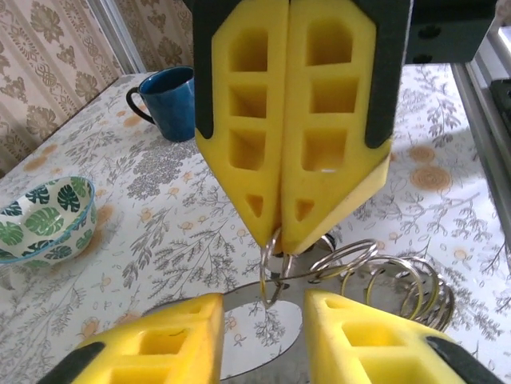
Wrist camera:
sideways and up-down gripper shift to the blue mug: left 12.6 centimetres, up 0.8 centimetres
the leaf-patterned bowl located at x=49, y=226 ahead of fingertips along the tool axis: 25.3 centimetres
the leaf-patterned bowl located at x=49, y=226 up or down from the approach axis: down
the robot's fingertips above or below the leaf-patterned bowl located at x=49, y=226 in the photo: below
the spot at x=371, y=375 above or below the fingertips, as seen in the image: below
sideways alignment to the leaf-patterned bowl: left 26.0 centimetres
